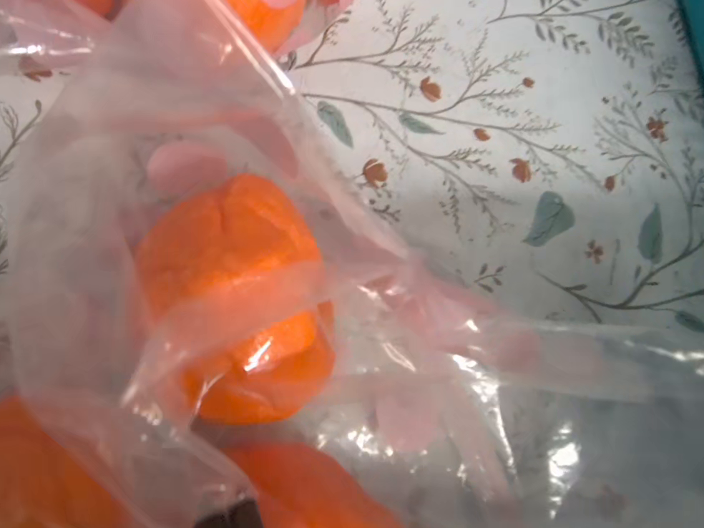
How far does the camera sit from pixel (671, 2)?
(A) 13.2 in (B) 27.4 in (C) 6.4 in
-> (A)
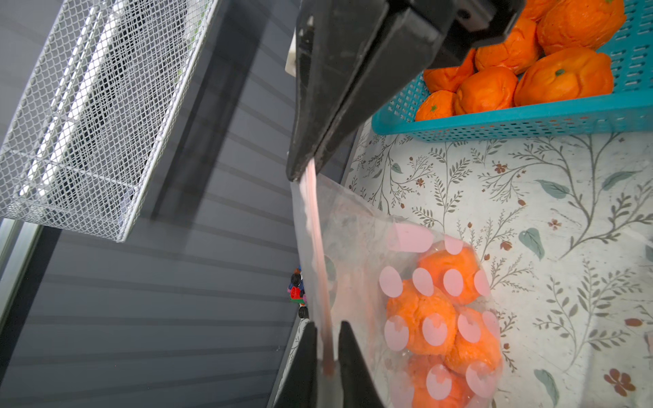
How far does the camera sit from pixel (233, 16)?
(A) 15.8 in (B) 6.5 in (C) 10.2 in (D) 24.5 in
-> (A)
